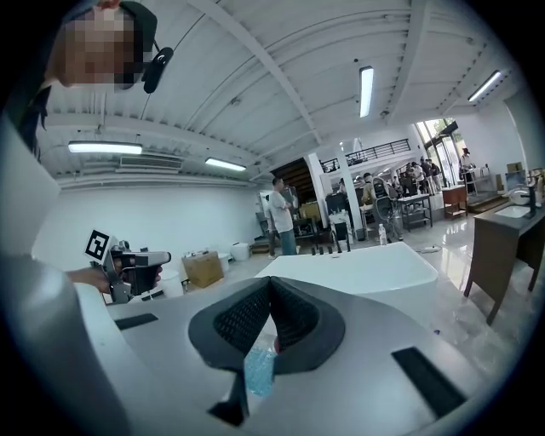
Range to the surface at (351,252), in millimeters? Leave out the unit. 1211
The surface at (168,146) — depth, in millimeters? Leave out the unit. 1855
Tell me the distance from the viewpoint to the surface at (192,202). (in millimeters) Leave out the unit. 3221
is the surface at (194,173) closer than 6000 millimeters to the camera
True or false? true
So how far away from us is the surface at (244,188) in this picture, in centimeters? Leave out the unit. 505.4
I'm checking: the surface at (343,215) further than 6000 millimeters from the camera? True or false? false
